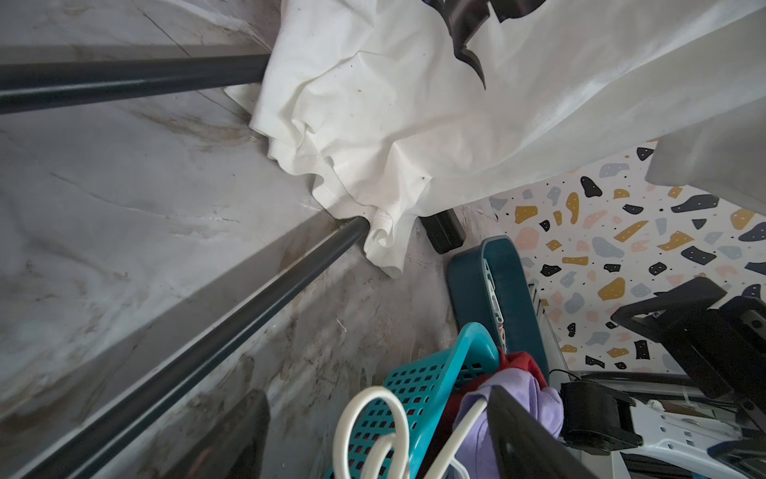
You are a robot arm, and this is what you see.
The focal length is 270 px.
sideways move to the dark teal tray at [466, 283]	125 millimeters right
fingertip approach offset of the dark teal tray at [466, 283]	255 millimeters
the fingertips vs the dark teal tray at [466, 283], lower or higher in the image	lower
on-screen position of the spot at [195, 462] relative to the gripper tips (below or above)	below
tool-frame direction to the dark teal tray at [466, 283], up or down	down
